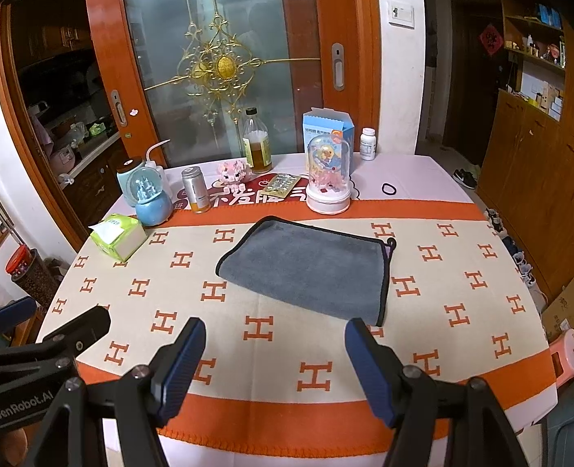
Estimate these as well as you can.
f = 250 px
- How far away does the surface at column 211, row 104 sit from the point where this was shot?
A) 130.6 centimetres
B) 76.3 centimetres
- B
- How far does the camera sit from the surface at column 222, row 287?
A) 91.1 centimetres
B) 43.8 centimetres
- B
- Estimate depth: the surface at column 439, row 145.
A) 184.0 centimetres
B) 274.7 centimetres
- B
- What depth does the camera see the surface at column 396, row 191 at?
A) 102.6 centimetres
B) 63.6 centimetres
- B
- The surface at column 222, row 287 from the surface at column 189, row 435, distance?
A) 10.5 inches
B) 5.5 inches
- A
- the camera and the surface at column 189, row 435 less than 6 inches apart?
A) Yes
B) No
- B
